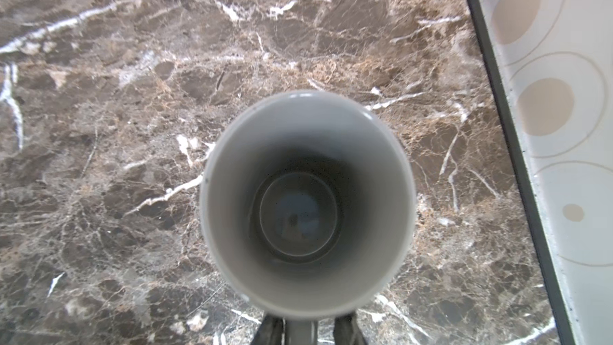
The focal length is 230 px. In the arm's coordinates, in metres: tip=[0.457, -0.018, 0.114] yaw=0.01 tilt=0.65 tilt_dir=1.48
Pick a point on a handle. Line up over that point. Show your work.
Handle: at (300, 341)
Going straight down, the gripper lands at: (305, 321)
Gap right in the picture: about -0.003 m
Gap up in the picture: about -0.004 m
Picture right, in the arm's axes = (cos(yaw), sin(yaw)) = (cos(0.01), sin(0.01)) = (1.000, 0.010)
Picture up, in the arm's axes = (-sin(yaw), cos(yaw)) = (-0.010, 1.000)
Move = gap right * picture right + gap up * picture up = -0.003 * (1.000, 0.010) + (-0.004) * (-0.010, 1.000) = (-0.003, -0.004) m
Target = tip + move = (0.457, -0.018) + (-0.003, -0.004) = (0.454, -0.022) m
Length of the move = sqrt((-0.003)^2 + (-0.004)^2) = 0.005 m
Lined up already (within 0.02 m)? 0.005 < 0.02, so yes
